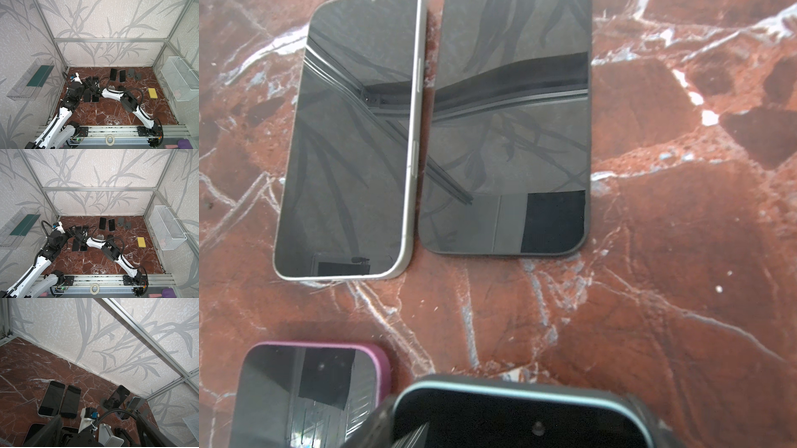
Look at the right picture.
Is the pink-cased phone located at (306,411) positioned less than 4.2 cm from the arm's fingertips? (yes/no)
No.
Check whether the white-rimmed phone located at (354,135) lies right of the TCP. (yes/no)
No.
Need to align with the black phone located at (512,122): what's my horizontal and vertical correction? Answer in a sentence.
Depth aside, aligning with the black phone located at (512,122) needs a move of 0.4 cm to the right and 7.7 cm up.
Is the black phone located at (512,122) still farther away than 4 cm along the line the tool tip is pointing? (yes/no)
Yes.
